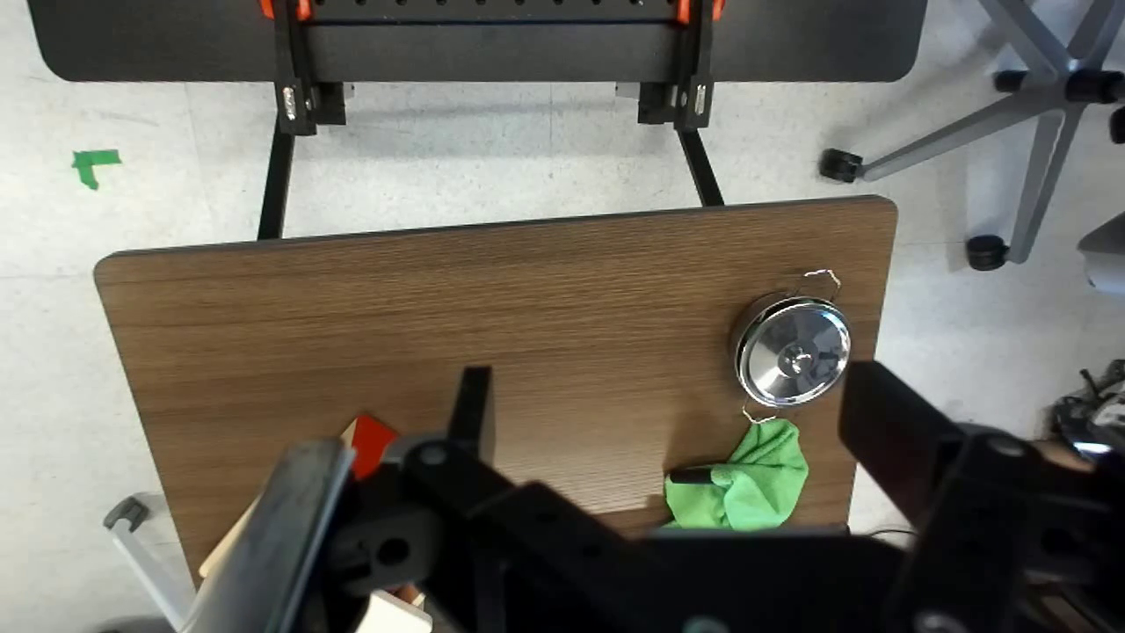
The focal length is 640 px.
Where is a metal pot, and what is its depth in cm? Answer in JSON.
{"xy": [791, 335], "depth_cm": 53.5}
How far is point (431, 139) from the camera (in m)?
1.187
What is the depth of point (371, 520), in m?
0.108
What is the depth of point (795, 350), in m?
0.538
